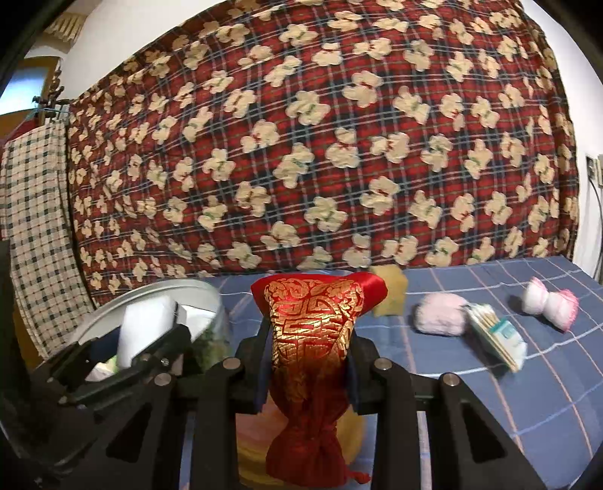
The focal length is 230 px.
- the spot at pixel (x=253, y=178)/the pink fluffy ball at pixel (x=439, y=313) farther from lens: the spot at pixel (x=253, y=178)
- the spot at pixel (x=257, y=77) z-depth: 36 centimeters
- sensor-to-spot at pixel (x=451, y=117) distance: 32 centimeters
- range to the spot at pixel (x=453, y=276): 39 centimeters
